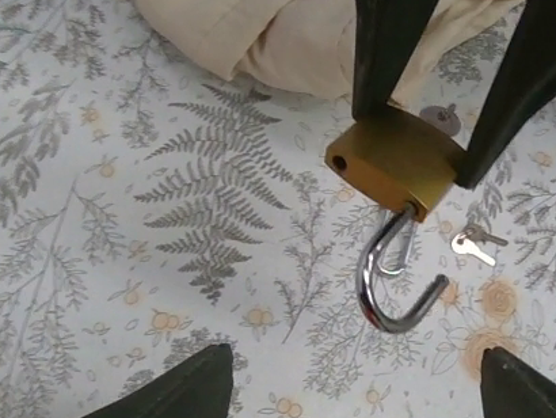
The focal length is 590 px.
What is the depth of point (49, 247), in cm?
37.1
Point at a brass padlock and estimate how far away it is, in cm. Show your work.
Location: (392, 156)
Endpoints: (349, 128), (446, 191)
Apparent size = √((446 − 349)² + (191 − 128)²) = 116 px
Physical size ≈ 3.6 cm
Distance from the camera = focal length × physical size ÷ apparent size = 590 × 3.6 ÷ 116 = 18.3 cm
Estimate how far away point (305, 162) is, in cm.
41.5
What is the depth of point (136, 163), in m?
0.393
